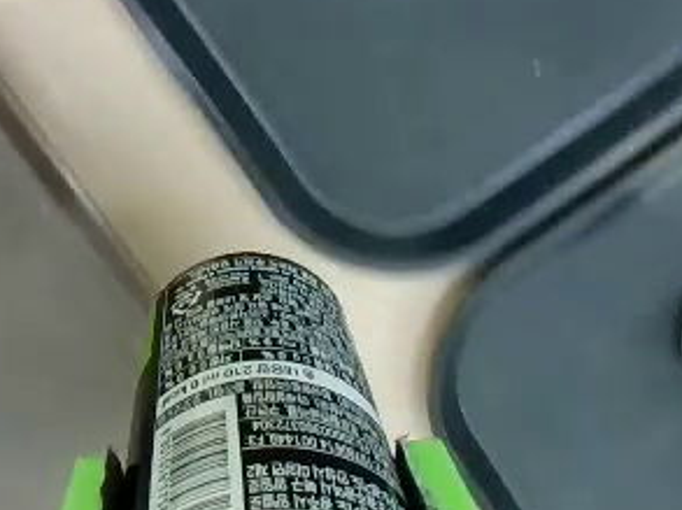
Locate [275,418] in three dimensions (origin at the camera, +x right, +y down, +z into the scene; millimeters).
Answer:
(-10, 25, 125)

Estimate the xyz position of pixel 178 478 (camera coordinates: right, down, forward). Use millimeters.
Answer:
(-23, 32, 117)

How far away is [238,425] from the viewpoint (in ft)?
0.406

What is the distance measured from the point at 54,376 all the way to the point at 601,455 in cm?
23.8

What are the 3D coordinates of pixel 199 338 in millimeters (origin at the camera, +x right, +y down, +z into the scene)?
(-26, 16, 153)

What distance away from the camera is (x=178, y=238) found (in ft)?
0.997

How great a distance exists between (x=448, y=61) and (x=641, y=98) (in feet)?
0.260

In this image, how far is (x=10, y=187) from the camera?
288mm

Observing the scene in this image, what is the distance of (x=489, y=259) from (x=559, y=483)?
0.375 ft

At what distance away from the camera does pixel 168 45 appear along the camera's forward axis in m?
0.277

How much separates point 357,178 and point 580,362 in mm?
125

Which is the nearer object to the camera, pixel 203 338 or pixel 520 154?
pixel 203 338

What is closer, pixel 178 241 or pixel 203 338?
pixel 203 338

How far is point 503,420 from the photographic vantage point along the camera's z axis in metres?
0.346

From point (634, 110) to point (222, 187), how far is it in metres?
0.160

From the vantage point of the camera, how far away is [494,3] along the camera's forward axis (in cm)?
29.0

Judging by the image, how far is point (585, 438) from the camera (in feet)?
1.166

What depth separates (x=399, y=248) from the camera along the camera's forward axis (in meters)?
0.314

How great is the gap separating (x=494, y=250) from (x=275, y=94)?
0.104 meters

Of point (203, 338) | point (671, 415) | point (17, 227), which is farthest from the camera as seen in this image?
point (671, 415)

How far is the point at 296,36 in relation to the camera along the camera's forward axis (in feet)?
0.933

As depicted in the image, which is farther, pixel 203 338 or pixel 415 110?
pixel 415 110

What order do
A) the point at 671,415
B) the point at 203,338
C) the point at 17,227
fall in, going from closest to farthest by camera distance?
1. the point at 203,338
2. the point at 17,227
3. the point at 671,415
